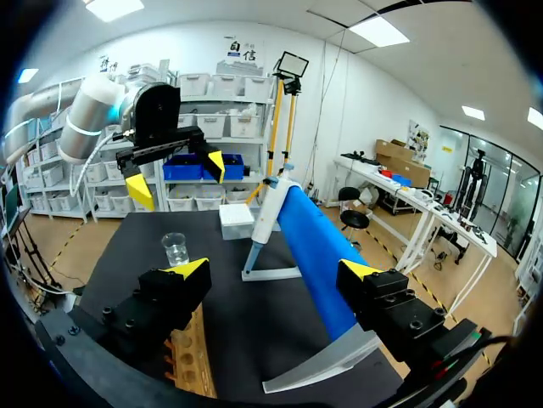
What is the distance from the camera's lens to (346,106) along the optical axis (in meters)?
2.395

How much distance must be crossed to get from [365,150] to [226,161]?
2.333 metres

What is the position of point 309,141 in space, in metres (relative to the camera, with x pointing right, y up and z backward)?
(0.491, 0.817, -2.463)

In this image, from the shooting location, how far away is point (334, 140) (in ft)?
8.451

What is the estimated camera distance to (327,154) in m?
2.634

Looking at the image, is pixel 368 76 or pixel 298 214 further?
pixel 368 76

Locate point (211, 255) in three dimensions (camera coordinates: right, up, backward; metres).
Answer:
(-0.184, -0.165, -0.480)

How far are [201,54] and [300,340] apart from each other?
8.635 ft

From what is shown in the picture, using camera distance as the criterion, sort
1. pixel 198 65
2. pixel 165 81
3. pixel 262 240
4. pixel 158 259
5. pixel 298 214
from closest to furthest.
pixel 298 214 → pixel 262 240 → pixel 158 259 → pixel 165 81 → pixel 198 65

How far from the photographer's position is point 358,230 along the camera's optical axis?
2161 mm

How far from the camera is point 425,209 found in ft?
3.686

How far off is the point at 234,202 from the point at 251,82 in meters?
1.290

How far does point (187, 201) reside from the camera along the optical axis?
177.5cm

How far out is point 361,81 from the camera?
2.264m

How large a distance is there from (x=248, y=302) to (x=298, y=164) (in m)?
2.347

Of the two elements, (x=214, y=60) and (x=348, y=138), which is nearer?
(x=214, y=60)

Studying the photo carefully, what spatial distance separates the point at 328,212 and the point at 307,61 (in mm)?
2024

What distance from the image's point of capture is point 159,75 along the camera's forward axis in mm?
1159

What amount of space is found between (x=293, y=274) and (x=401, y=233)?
8.266 ft

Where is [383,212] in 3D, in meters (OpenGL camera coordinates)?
(1.881, -0.254, -2.715)

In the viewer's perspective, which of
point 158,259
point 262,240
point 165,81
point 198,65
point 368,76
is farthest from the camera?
point 368,76

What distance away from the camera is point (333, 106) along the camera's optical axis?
2343mm

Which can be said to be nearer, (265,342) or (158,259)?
(265,342)
